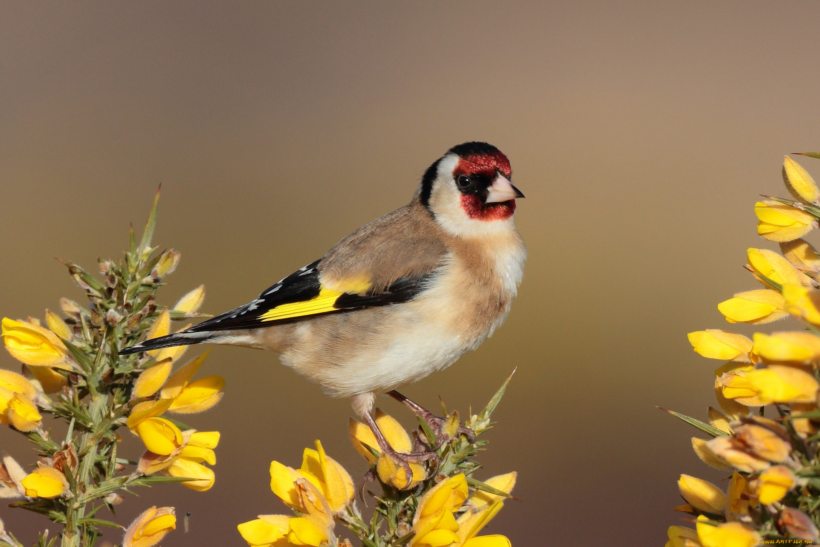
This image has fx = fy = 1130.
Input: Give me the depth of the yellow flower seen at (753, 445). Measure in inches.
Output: 11.8 in.
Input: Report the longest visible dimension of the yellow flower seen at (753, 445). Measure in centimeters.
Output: 2.1 cm.
